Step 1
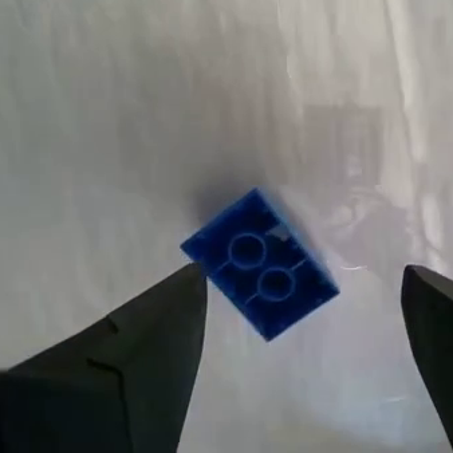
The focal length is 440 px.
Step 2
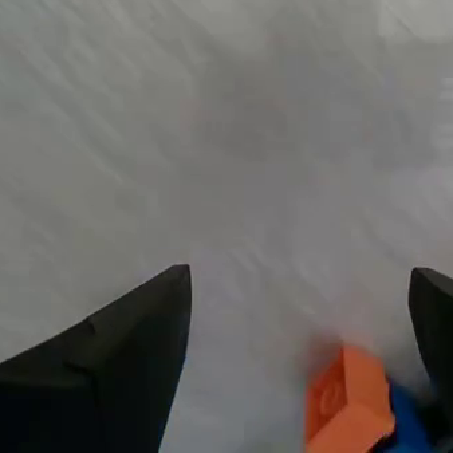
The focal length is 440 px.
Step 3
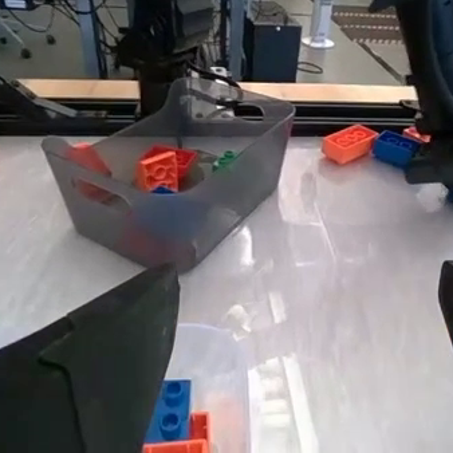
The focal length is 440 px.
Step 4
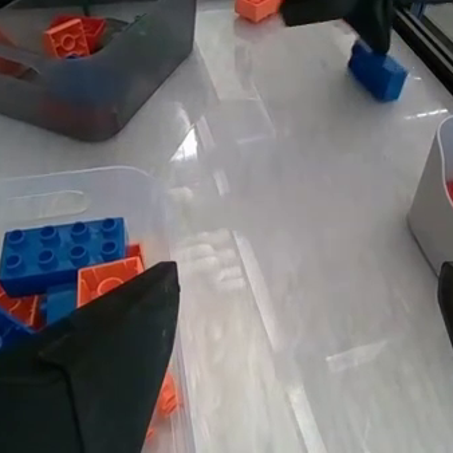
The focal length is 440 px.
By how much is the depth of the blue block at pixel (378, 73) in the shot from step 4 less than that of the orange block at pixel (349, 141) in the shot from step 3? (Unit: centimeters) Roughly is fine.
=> 8
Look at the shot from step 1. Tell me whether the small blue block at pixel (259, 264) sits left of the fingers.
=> Yes
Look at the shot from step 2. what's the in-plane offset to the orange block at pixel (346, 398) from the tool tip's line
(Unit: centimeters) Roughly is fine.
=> right: 2, down: 6
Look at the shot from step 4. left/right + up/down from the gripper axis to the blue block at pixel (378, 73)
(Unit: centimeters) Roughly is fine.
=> right: 10, up: 4
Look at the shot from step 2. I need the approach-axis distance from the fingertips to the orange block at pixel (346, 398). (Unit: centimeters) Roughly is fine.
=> 3
